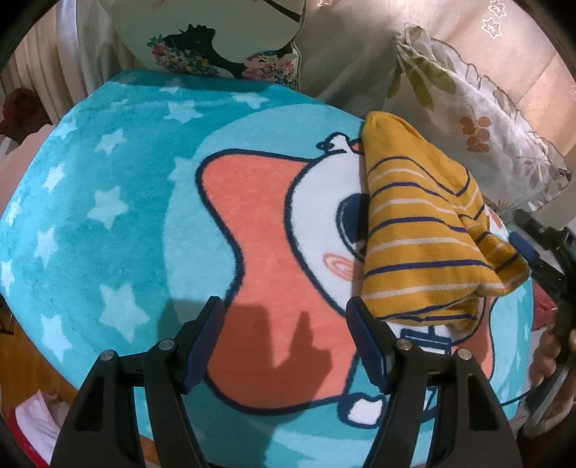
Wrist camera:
Of the two, the spot at [310, 229] and the spot at [214, 337], the farther is the spot at [310, 229].
Between the spot at [285, 66] and the spot at [214, 337], the distance is 14.8 inches.
The image puts the spot at [285, 66] at a depth of 10.9 inches.
Judging by eye, the spot at [407, 73] is 8.7 inches from the camera.
Along the camera's viewing axis, the spot at [381, 396] is 6.6 inches out.
Measured from the camera, the farther of the spot at [202, 131] and the spot at [252, 261] is the spot at [202, 131].
